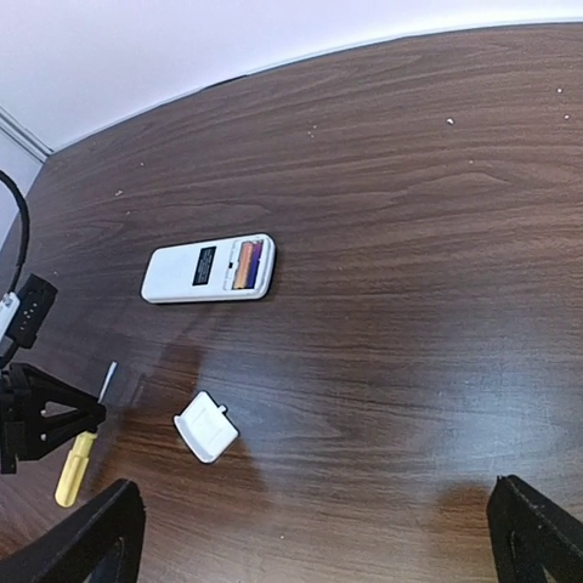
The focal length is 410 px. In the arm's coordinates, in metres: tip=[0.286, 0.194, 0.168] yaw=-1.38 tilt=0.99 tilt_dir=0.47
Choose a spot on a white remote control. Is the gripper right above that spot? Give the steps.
White remote control: at (222, 270)
Spot straight below the gripper: (423, 499)
Offset right in the picture ≈ -0.139 m
Offset up in the picture ≈ 0.183 m
Picture right, in the arm's axes = (cos(yaw), sin(yaw)) = (cos(-1.38), sin(-1.38)) = (0.190, -0.982)
Picture up, in the arm's axes = (-sin(yaw), cos(yaw)) = (0.982, 0.190)
Move = offset right × picture right + offset up × picture up = -0.139 × (0.190, -0.982) + 0.183 × (0.982, 0.190) = (0.153, 0.171) m
New position = tip + move = (0.286, 0.194) + (0.153, 0.171) = (0.439, 0.365) m
Length of the move = √(0.153² + 0.171²) = 0.229 m
Lined up (within 0.02 m)? 0.229 ≥ 0.02, so no
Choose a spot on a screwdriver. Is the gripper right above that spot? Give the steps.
Screwdriver: at (77, 462)
Spot straight below the gripper: (423, 499)
Offset right in the picture ≈ -0.283 m
Offset up in the picture ≈ 0.021 m
Picture right, in the arm's axes = (cos(yaw), sin(yaw)) = (cos(-1.38), sin(-1.38)) = (0.190, -0.982)
Picture up, in the arm's axes = (-sin(yaw), cos(yaw)) = (0.982, 0.190)
Move = offset right × picture right + offset up × picture up = -0.283 × (0.190, -0.982) + 0.021 × (0.982, 0.190) = (-0.033, 0.282) m
New position = tip + move = (0.286, 0.194) + (-0.033, 0.282) = (0.253, 0.476) m
Length of the move = √((-0.033)² + 0.282²) = 0.284 m
Lined up (within 0.02 m)? 0.284 ≥ 0.02, so no
